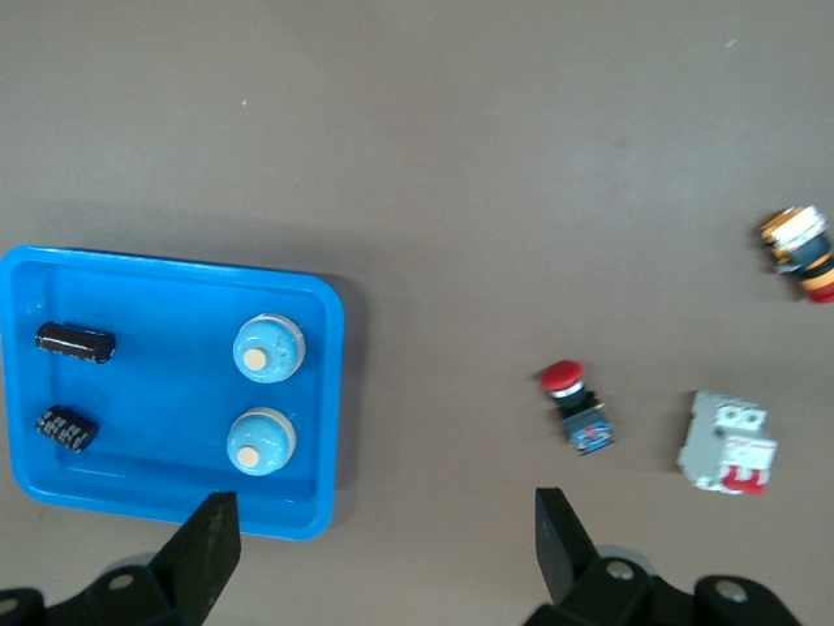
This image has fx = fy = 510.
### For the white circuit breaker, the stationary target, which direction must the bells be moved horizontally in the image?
right

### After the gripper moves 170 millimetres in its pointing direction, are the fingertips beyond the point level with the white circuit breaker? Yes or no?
No.

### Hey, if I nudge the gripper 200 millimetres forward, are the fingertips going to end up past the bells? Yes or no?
No.

